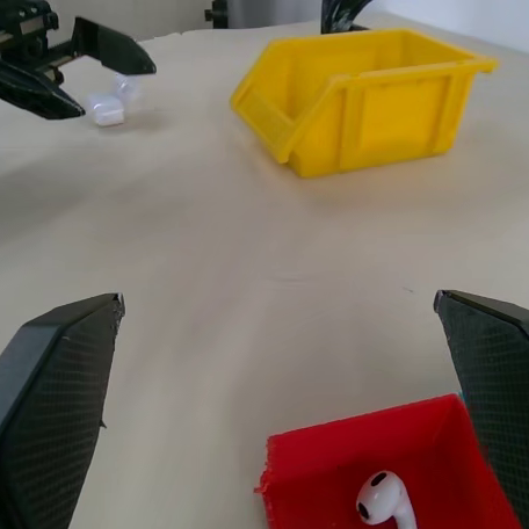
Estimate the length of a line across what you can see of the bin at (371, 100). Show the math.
True size ~ 19.0 cm
Endpoints: (238, 114), (469, 90)
Size in the image = sqrt((469 - 238)**2 + (114 - 90)**2) = 232 px
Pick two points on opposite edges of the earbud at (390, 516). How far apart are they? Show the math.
True size ~ 1.6 cm
Endpoints: (369, 524), (412, 510)
Size in the image = sqrt((412 - 369)**2 + (524 - 510)**2) = 45 px
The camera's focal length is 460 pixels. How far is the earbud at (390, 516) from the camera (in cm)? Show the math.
Depth = focal length * true size / size in the image = 460 * 1.6 / 45 = 16.4 cm
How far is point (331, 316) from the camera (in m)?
0.251
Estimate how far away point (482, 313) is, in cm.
8.4
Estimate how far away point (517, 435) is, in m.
0.072
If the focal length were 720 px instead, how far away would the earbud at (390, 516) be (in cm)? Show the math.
Depth = focal length * true size / size in the image = 720 * 1.6 / 45 = 25.6 cm
